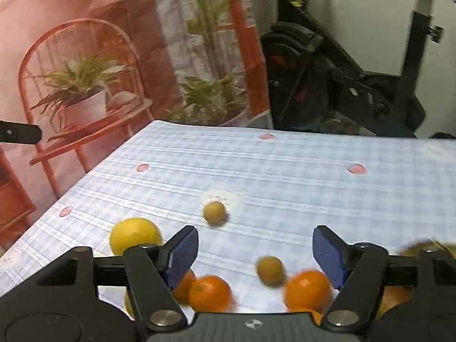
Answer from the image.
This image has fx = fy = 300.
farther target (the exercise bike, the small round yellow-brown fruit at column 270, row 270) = the exercise bike
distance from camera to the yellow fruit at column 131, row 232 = 29.3 centimetres
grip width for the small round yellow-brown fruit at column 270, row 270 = 2.6 centimetres
